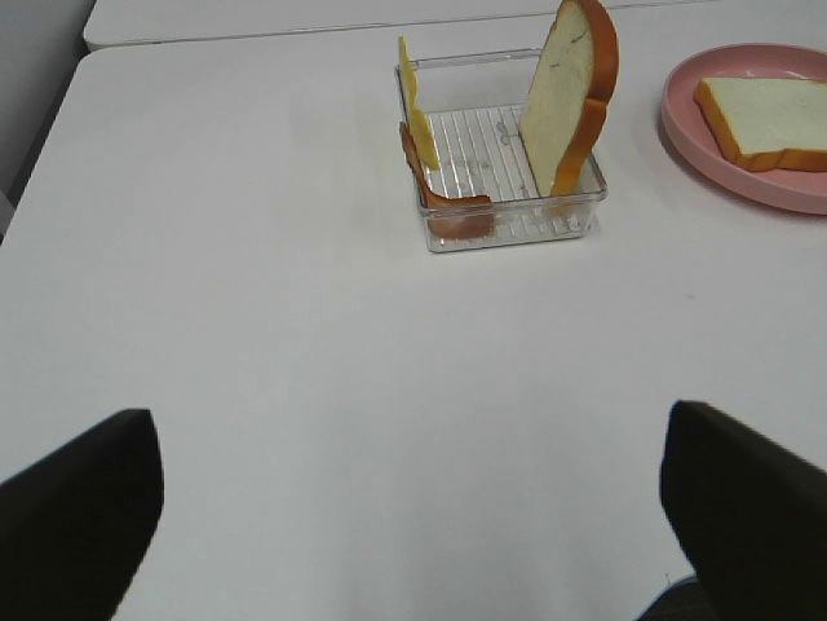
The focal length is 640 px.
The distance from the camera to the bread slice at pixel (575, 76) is 445 mm.
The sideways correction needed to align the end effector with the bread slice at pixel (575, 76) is 119 mm to the right.
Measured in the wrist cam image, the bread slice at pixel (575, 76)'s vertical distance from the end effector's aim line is 48 mm up.
